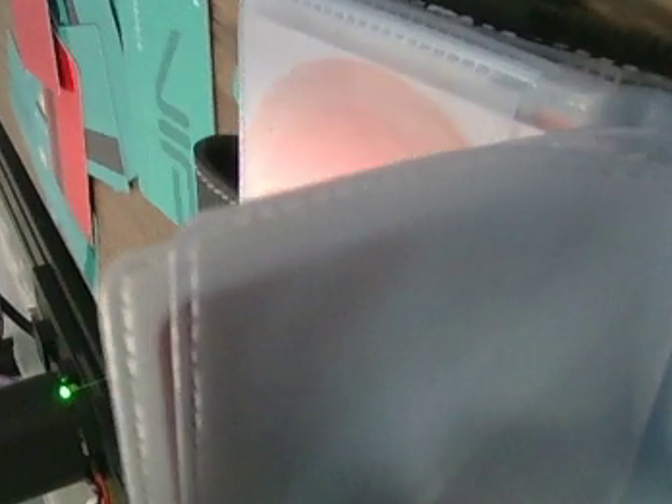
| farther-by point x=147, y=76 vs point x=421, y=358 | 0.132 metres |
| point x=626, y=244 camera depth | 0.074 metres |
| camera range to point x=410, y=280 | 0.068 metres |
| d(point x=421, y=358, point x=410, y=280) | 0.009 metres |
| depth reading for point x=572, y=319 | 0.078 metres |
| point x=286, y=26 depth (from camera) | 0.104 metres |
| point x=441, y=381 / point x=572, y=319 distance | 0.015 metres |
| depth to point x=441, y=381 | 0.076 metres |
